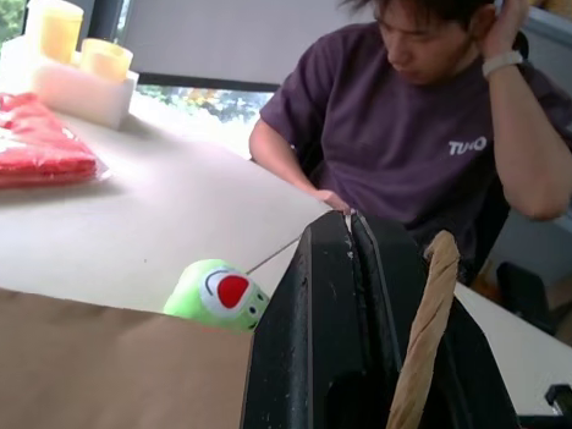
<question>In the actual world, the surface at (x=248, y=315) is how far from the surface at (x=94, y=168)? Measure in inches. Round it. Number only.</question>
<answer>10</answer>
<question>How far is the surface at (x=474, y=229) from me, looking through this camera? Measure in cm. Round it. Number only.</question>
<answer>86</answer>
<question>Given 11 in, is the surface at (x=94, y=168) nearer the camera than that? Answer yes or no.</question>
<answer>No.</answer>
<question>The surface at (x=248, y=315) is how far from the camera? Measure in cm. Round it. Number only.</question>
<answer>33</answer>
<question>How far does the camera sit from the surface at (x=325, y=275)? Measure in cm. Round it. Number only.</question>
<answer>7</answer>
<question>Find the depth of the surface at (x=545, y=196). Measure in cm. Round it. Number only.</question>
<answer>70</answer>
